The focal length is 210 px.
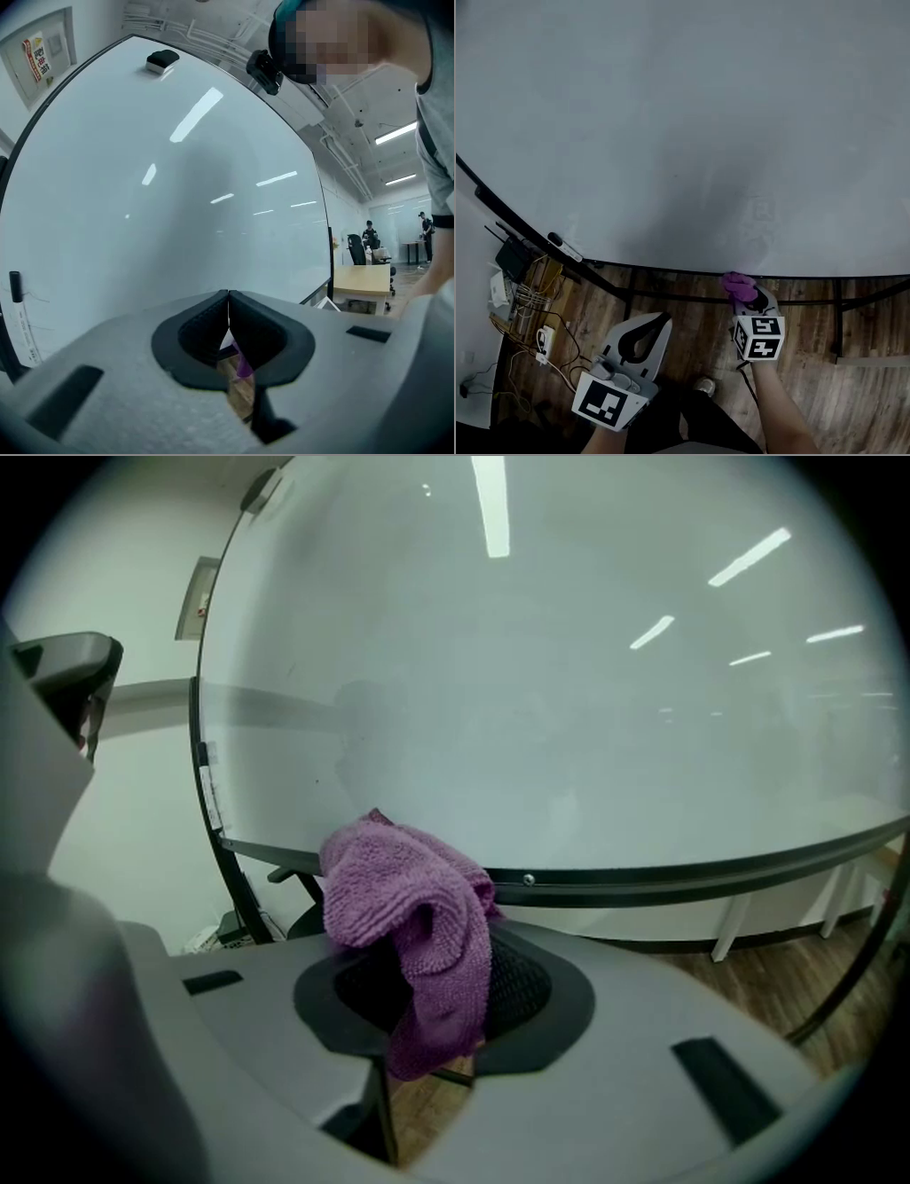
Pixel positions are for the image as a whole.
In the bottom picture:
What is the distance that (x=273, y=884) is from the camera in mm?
734

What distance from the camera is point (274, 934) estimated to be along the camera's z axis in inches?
29.58
